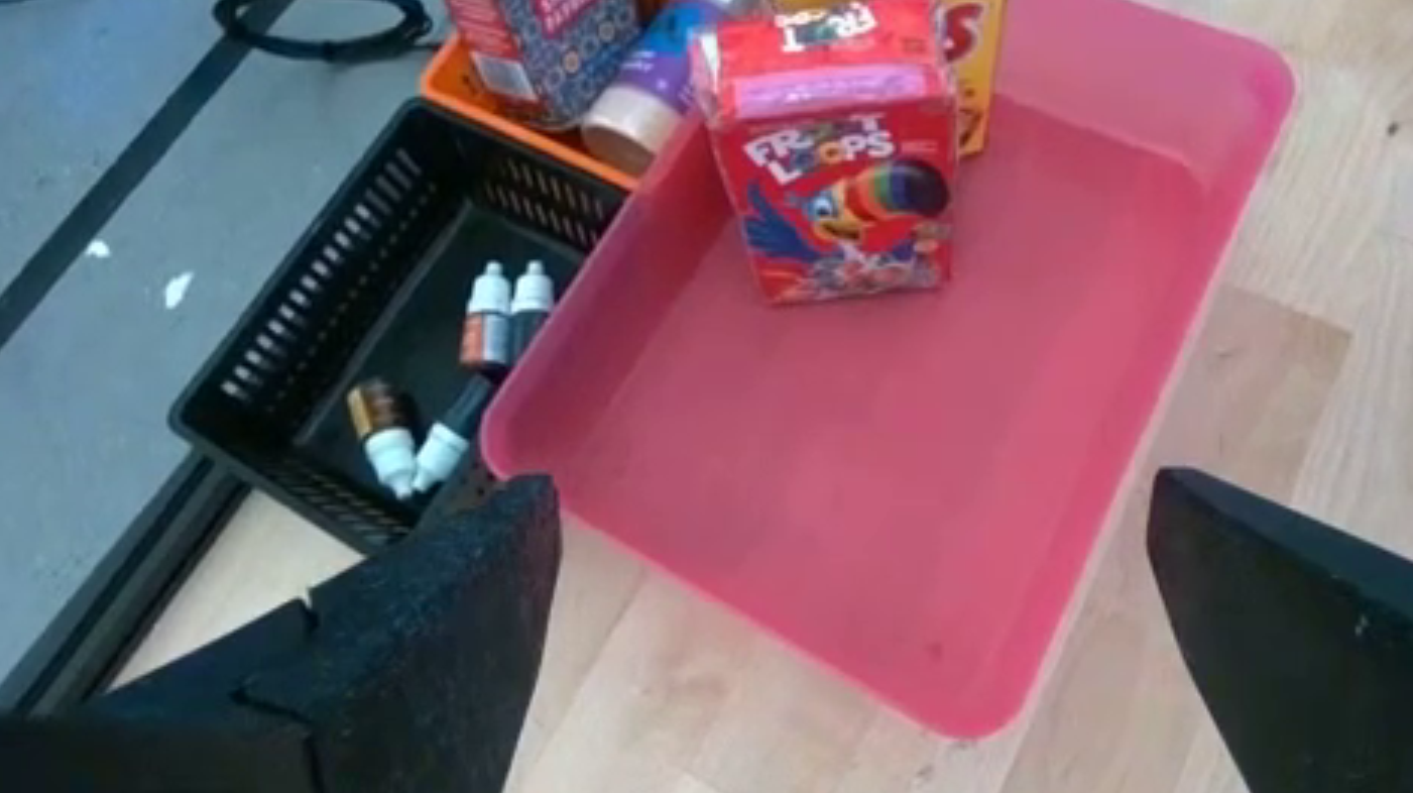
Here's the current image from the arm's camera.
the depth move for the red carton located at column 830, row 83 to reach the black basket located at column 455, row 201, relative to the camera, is farther
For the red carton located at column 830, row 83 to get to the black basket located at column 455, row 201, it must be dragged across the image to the left.
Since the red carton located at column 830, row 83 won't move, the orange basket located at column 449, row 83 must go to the right in the image to meet it.
